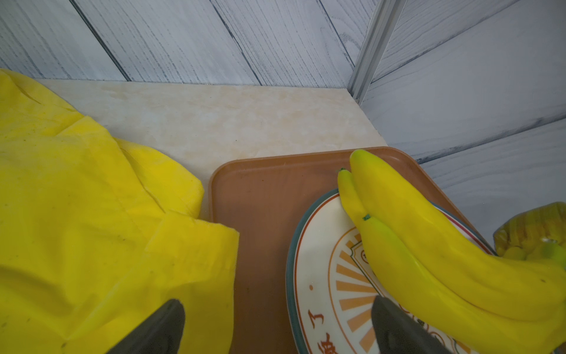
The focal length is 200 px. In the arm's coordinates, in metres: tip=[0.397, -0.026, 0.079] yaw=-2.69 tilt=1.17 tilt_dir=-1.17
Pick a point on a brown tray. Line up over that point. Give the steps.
Brown tray: at (260, 199)
Where the gripper would land: (276, 321)
Offset right in the picture ~ -0.019 m
Offset up in the picture ~ 0.100 m
Picture right, in the arm's axes = (cos(yaw), sin(yaw)) = (cos(-2.69), sin(-2.69)) = (-0.900, -0.436)
Picture up, in the arm's axes = (-sin(yaw), cos(yaw)) = (0.436, -0.900)
Move = offset right * picture right + offset up * picture up = -0.019 * (-0.900, -0.436) + 0.100 * (0.436, -0.900) = (0.061, -0.082) m
Target = tip + move = (0.397, -0.026) + (0.061, -0.082) = (0.458, -0.108) m
Length of the move = sqrt(0.061**2 + (-0.082)**2) = 0.102 m
Lined up to begin with (within 0.02 m)? 0.102 >= 0.02, so no
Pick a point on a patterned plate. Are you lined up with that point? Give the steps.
Patterned plate: at (321, 260)
Where the gripper would land: (276, 321)
Offset right in the picture ~ 0.036 m
Offset up in the picture ~ 0.039 m
Picture right, in the arm's axes = (cos(yaw), sin(yaw)) = (cos(-2.69), sin(-2.69)) = (-0.900, -0.436)
Picture up, in the arm's axes = (-sin(yaw), cos(yaw)) = (0.436, -0.900)
Move = offset right * picture right + offset up * picture up = 0.036 * (-0.900, -0.436) + 0.039 * (0.436, -0.900) = (-0.015, -0.051) m
Target = tip + move = (0.397, -0.026) + (-0.015, -0.051) = (0.382, -0.077) m
Length of the move = sqrt((-0.015)**2 + (-0.051)**2) = 0.053 m
Lined up (within 0.02 m)? 0.053 >= 0.02, so no
